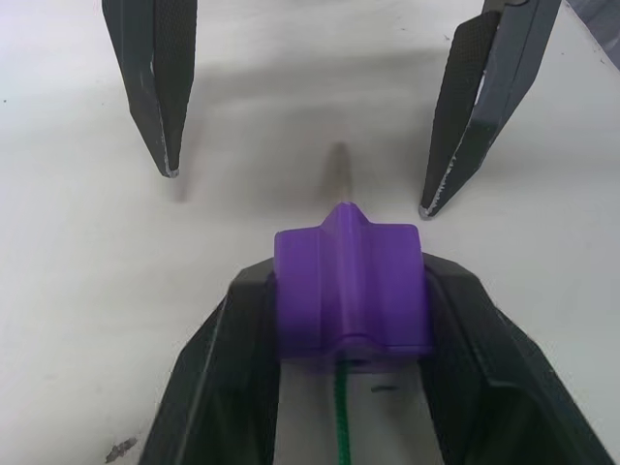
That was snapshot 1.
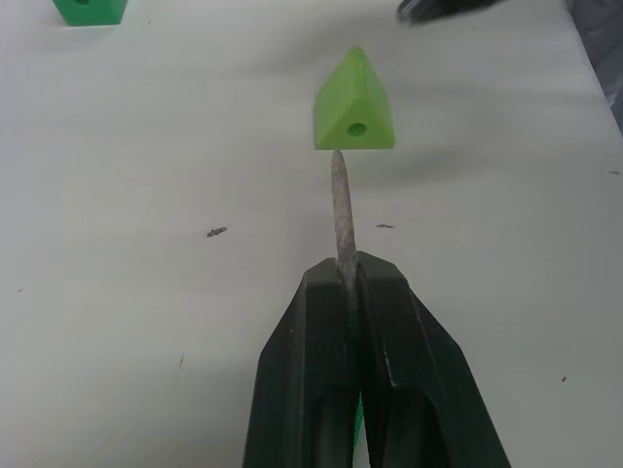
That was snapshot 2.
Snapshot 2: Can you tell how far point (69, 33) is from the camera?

~21.5 centimeters

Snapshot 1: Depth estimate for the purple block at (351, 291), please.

~6.9 centimeters

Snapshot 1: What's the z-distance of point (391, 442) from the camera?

~8.4 centimeters

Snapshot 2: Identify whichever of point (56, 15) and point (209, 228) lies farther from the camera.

point (56, 15)

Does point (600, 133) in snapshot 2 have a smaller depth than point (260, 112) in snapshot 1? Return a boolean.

false

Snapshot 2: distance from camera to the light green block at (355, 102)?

~14.3 centimeters

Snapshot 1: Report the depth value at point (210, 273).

~10.9 centimeters

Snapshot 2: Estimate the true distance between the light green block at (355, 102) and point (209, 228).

~7.2 centimeters

